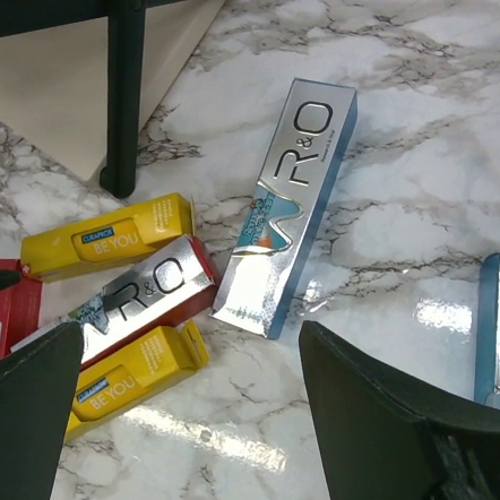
Relative to where the hand is now, is the silver-teal box near (x=318, y=119) left or right? To bring the tool in line with the silver-teal box near (x=318, y=119), nudge it right.
How far is the yellow toothpaste box near (x=119, y=238) from the end of the gripper fingers in centimeters? Distance from the claw tips to the yellow toothpaste box near (x=119, y=238) is estimated at 24.1 cm.
